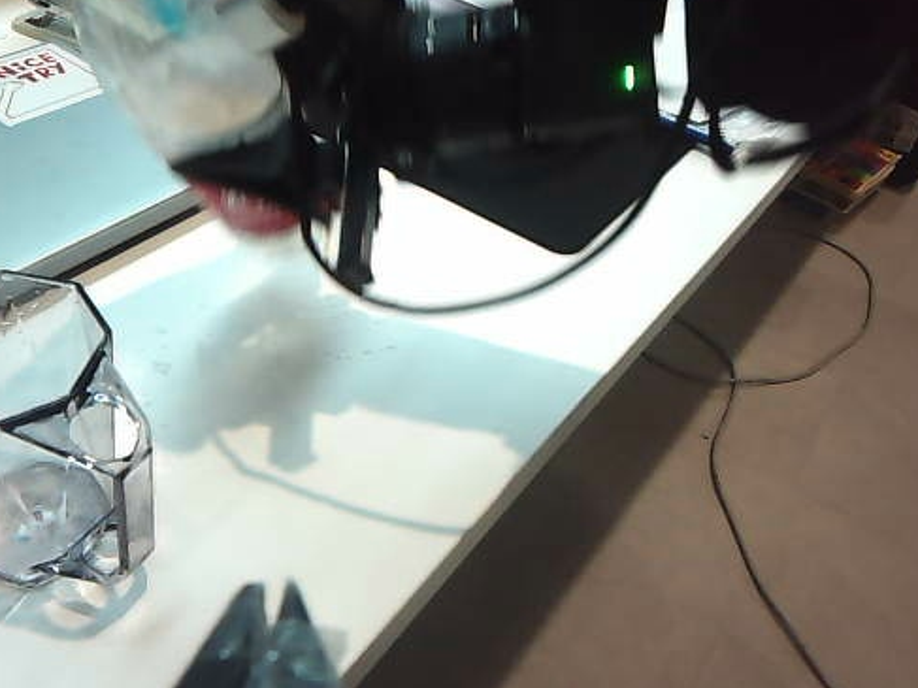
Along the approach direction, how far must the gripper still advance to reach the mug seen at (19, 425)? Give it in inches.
The mug seen at (19, 425) is 5.8 inches ahead.
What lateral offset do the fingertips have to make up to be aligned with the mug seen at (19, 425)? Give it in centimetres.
9.6 centimetres left, more or less.
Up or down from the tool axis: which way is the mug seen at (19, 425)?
Shift down.
